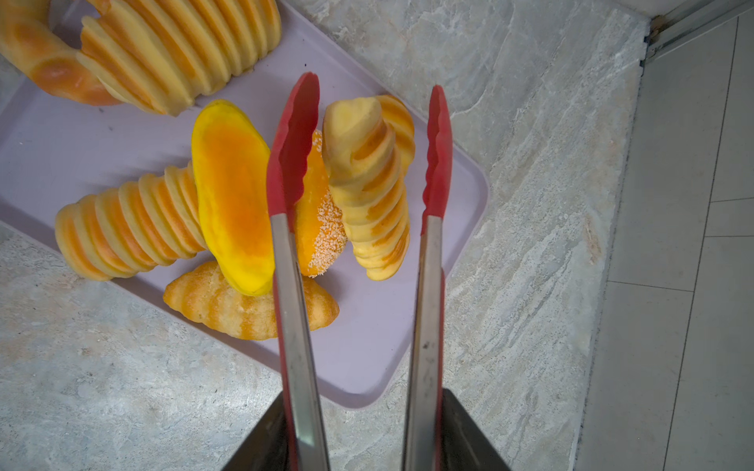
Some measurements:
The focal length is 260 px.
Input: Is the striped loaf at (367, 183) down or up from the tray at (367, 358), going by the image? Format: JSON
Output: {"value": "up"}
Input: Is advancing the gripper 0.057 m enough to take its fingertips past the tray at (367, 358)? Format: JSON
Output: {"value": false}
Input: Toward the striped loaf at (367, 183): does the tray at (367, 358) go closer to the camera or farther from the camera? Format: JSON
Output: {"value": "closer"}
